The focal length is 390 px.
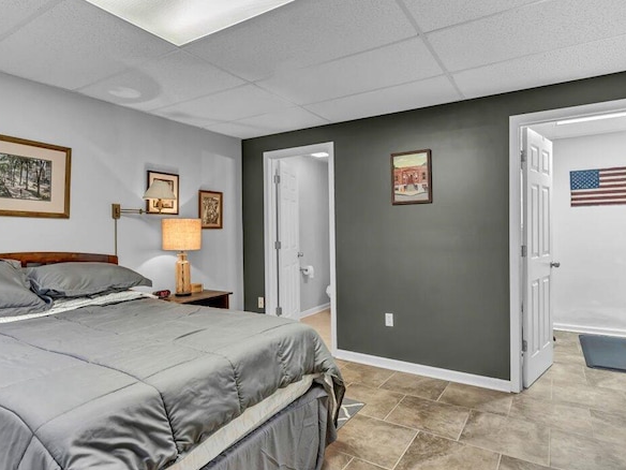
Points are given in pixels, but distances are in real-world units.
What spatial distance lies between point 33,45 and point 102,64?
1.18ft

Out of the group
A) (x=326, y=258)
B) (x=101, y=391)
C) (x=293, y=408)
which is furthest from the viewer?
(x=326, y=258)

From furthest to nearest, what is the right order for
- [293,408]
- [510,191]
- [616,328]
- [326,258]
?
[326,258] > [616,328] > [510,191] > [293,408]

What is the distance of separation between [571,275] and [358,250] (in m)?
3.01

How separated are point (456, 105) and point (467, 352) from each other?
208cm

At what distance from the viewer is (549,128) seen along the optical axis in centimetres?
428

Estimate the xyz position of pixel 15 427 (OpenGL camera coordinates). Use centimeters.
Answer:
(-85, -55, -110)

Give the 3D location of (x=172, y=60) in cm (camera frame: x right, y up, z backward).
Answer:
(-89, 109, -241)

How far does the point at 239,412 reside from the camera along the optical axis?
153 cm

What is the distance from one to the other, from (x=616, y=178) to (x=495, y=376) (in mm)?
3143

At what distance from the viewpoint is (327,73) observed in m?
2.63

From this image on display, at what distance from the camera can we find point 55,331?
1.91 m

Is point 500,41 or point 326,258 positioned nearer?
point 500,41

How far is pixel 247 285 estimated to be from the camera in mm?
4550

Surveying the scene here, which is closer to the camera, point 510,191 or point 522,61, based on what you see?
point 522,61

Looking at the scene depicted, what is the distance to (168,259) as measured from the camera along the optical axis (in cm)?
368

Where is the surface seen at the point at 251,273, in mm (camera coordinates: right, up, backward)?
(-726, -447, -4529)

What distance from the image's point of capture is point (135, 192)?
3.40 metres

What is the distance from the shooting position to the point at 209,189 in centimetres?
415

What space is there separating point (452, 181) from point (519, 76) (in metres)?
0.92

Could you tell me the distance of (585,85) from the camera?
2761 mm

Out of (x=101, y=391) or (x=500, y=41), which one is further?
(x=500, y=41)

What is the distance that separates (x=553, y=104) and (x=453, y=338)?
6.56 feet
